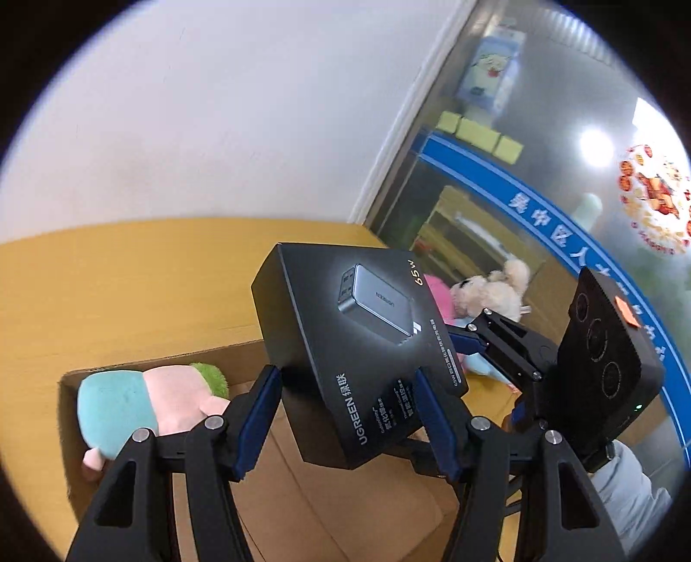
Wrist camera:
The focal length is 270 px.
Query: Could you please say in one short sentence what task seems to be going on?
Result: A packaged item is being moved into or out of an open carton.
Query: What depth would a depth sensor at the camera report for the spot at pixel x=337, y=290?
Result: 117 millimeters.
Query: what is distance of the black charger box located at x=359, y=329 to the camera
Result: 116 millimeters.
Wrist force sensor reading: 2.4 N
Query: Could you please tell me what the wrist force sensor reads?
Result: 2.4 N
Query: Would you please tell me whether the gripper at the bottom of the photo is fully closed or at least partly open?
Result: Partly open
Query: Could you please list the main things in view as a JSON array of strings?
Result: ["black UGREEN box", "cardboard box", "plush toys", "yellow table", "white wall", "glass panel with a blue stripe", "gripper fingers", "black device with round lenses"]
